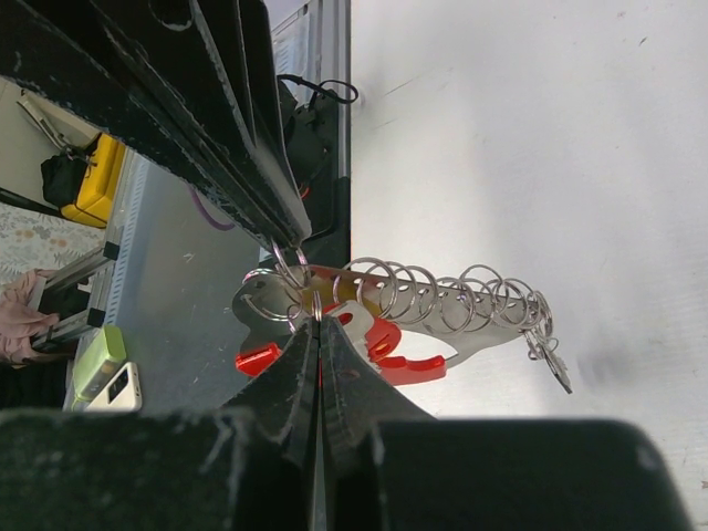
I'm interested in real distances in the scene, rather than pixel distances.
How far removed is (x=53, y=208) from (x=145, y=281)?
2.19 m

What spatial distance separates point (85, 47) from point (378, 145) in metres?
0.43

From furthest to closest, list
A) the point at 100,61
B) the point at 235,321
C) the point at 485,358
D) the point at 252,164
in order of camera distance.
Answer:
the point at 235,321 → the point at 485,358 → the point at 252,164 → the point at 100,61

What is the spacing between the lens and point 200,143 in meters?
0.12

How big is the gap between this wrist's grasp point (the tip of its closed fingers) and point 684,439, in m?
0.24

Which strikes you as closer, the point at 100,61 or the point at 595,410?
the point at 100,61

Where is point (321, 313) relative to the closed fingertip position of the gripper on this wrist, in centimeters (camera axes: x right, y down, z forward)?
(0.0, -0.4, 0.5)

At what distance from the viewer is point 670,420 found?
0.915ft

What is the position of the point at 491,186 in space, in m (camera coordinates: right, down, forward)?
(0.114, -0.066, 0.405)

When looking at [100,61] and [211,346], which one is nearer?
[100,61]

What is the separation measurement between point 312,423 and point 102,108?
0.09 m

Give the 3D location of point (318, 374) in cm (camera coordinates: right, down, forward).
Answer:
(-0.8, 2.3, 10.1)

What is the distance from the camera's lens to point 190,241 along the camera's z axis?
2.230ft

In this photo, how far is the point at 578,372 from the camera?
0.32 m

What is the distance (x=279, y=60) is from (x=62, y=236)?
2248 mm

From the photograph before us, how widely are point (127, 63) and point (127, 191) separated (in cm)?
89.9

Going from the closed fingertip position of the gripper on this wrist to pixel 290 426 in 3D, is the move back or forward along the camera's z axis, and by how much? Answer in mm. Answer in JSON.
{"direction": "back", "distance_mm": 79}

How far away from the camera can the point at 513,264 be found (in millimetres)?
369

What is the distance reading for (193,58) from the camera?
10.4 cm

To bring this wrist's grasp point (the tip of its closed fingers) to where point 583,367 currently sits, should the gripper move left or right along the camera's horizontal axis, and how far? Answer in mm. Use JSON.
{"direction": "right", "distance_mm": 158}

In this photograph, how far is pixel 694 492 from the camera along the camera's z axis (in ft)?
0.86

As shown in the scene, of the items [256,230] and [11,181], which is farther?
[11,181]

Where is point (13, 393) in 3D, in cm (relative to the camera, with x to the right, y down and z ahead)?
(-70.0, 26.3, 93.0)

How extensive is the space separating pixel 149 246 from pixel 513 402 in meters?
0.63

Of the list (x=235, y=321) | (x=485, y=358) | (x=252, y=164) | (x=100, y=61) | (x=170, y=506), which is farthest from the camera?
(x=235, y=321)

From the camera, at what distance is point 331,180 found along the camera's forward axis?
0.53m

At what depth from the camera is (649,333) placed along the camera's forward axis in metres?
0.30
